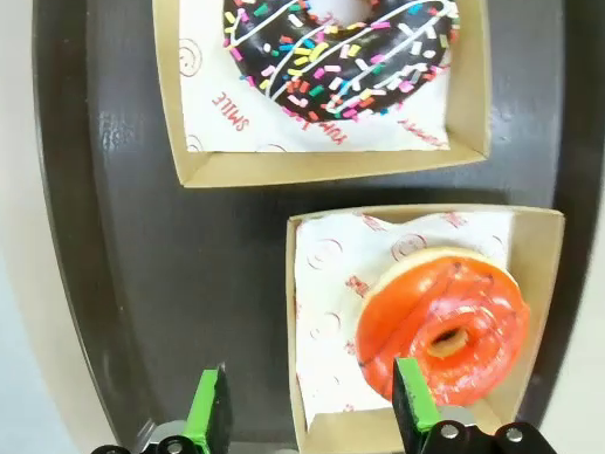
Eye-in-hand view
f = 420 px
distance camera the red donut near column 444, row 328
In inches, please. ~7.5 in
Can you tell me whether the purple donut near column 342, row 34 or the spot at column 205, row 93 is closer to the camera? The purple donut near column 342, row 34
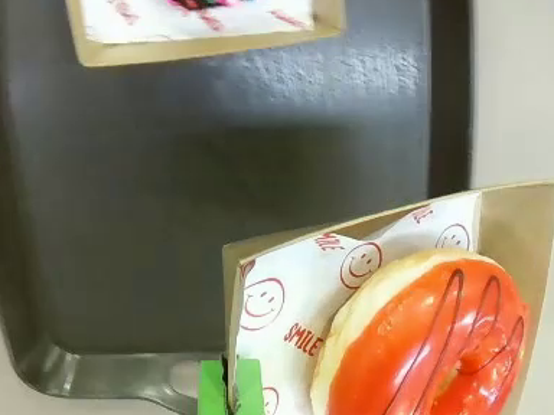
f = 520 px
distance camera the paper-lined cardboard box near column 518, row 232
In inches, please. ~7.4 in
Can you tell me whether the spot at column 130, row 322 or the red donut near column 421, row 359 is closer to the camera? The red donut near column 421, row 359
